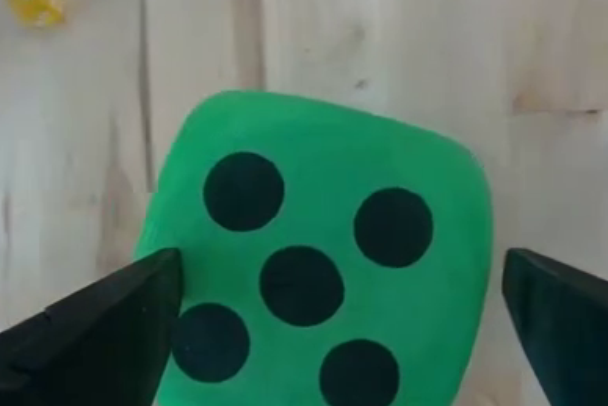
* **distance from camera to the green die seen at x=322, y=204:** 11 cm.
